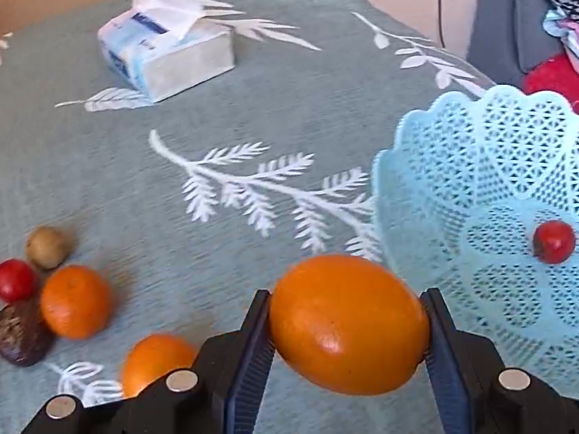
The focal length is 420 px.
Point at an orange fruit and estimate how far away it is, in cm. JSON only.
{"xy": [346, 322], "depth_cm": 9.6}
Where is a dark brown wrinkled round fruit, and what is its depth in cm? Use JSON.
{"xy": [23, 338], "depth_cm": 15.9}
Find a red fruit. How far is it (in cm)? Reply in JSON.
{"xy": [555, 239], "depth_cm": 22.5}
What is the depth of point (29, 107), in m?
0.320
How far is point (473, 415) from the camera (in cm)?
7.0
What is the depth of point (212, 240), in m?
0.241
